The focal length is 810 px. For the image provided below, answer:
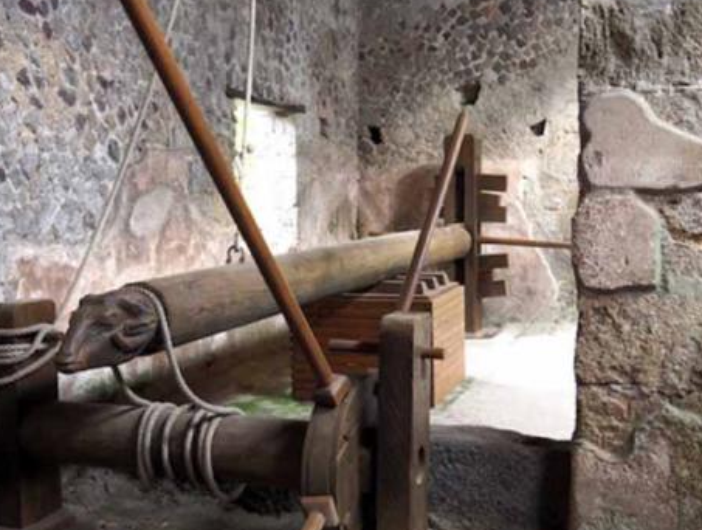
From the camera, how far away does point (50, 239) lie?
102 inches

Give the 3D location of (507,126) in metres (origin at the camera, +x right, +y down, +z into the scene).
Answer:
(0.95, -0.84, 4.90)

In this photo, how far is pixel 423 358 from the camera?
1.85 metres

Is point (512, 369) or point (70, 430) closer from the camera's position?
point (70, 430)

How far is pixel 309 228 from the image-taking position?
4.68 m

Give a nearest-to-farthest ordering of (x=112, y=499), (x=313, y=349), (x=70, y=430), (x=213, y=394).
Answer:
(x=313, y=349) → (x=70, y=430) → (x=112, y=499) → (x=213, y=394)

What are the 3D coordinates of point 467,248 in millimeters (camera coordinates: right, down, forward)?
(616, -86, 4273)

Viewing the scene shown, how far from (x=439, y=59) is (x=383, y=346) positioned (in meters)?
3.60

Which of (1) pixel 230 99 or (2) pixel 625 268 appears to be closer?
(2) pixel 625 268

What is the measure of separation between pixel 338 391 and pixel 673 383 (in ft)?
2.51

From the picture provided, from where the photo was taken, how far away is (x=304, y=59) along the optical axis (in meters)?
4.57

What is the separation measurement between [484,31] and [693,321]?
11.5 feet

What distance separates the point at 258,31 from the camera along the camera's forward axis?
4057 millimetres

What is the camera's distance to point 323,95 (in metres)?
4.80

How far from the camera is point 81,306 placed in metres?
1.73

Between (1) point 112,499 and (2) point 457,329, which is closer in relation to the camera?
(1) point 112,499

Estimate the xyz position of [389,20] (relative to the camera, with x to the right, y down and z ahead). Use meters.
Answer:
(0.25, -1.56, 5.19)

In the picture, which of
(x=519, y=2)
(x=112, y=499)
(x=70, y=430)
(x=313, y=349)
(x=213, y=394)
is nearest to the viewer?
(x=313, y=349)

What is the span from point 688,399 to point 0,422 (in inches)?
66.5

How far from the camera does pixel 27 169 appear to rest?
2.47 m

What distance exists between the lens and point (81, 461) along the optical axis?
6.61 feet

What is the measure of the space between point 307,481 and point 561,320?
332 centimetres

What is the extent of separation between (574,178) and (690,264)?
10.0 ft
